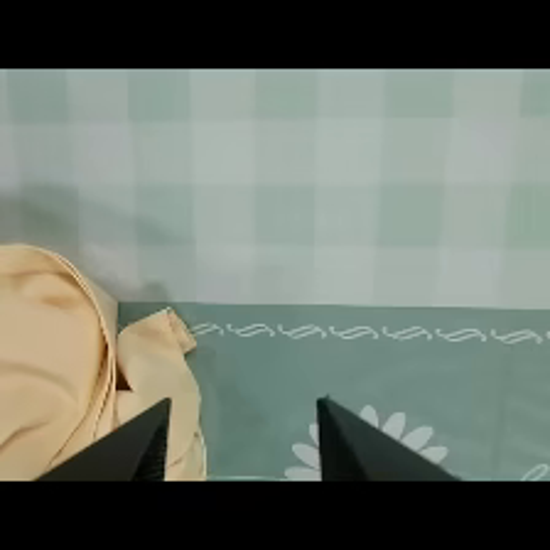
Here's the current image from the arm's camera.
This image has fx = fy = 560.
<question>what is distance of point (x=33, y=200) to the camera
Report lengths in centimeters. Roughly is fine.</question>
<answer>39 cm</answer>
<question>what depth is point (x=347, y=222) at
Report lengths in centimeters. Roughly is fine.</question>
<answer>37 cm</answer>
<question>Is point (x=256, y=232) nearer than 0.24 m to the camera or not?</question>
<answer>nope</answer>
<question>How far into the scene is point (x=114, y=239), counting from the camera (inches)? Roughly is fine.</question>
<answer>15 in</answer>
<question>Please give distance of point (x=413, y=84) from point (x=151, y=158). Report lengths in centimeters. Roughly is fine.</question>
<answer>17 cm</answer>
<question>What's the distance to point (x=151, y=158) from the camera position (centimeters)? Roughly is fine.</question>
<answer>37 cm</answer>
